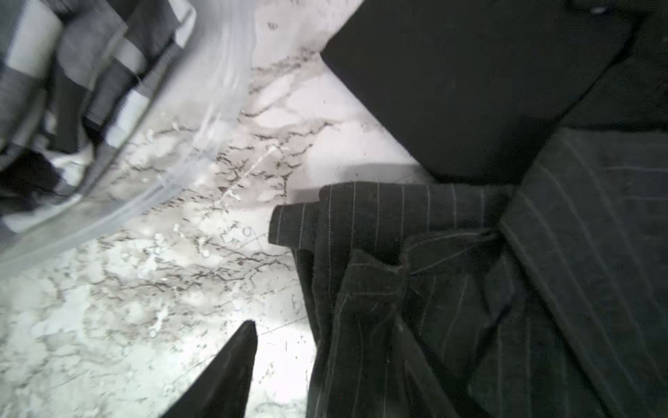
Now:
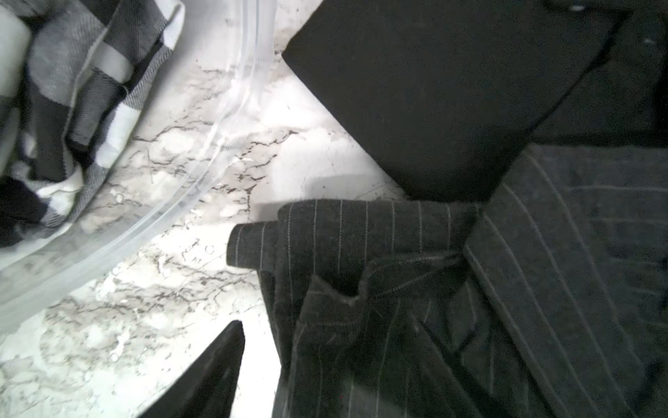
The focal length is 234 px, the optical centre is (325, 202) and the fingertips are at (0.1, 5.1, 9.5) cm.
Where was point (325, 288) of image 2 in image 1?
[369, 259]
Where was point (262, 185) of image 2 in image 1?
[298, 172]
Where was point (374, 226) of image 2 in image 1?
[410, 205]
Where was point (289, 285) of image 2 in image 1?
[328, 260]
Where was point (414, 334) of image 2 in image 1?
[451, 308]
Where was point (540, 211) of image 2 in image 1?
[574, 188]
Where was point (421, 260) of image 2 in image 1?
[457, 236]
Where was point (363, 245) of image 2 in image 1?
[400, 223]
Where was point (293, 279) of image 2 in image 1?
[332, 255]
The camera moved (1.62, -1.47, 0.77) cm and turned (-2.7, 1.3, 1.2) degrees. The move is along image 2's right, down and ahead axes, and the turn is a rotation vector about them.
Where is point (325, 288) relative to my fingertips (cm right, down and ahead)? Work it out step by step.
Match in image 1: (369, 259)
Lens distortion: small
With the camera's turn undone = (369, 259) rotated by (2.7, -1.3, -1.2) degrees = (364, 246)
Shift in y = 246 − 288 = -42 px
Pixels from centre = 246 − 202 = 44 px
Depth = (focal length × move down − pixels from centre × move ahead) / shift = (234 × (-1.47) − 44 × 0.77) / (-42) = (-343.98 − 33.88) / (-42) = -377.86 / (-42) = 9.0 cm
Right of the camera ≈ 0.0 cm
Down from the camera ≈ 3.1 cm
Offset = (right, down, depth) − fingertips = (0.0, 3.1, 9.0) − (0.1, 5.1, 9.5) = (-0.1, -2.0, -0.5) cm
Between the fingers? no
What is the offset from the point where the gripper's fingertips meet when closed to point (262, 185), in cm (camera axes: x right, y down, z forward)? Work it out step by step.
Match in image 1: (298, 172)
Lens distortion: small
With the camera's turn undone = (298, 172) rotated by (2.7, -1.3, -1.2) degrees = (292, 161)
Shift in x = 292 − 262 = 30 px
Pixels from centre = 292 − 325 = -33 px
Depth = (focal length × move right − pixels from centre × move ahead) / shift = (234 × 1.62 − (-33) × 0.77) / 30 = (379.08 − (-25.41)) / 30 = 404.49 / 30 = 13.5 cm
Right of the camera = (x − centre x) × depth / focal length = (262 − 325) × 13.5 / 234 = -3.6 cm
Down from the camera = (y − centre y) × depth / focal length = (185 − 202) × 13.5 / 234 = -1.0 cm
Offset = (right, down, depth) − fingertips = (-3.6, -1.0, 13.5) − (0.1, 5.1, 9.5) = (-3.7, -6.1, 4.0) cm
Between the fingers? no
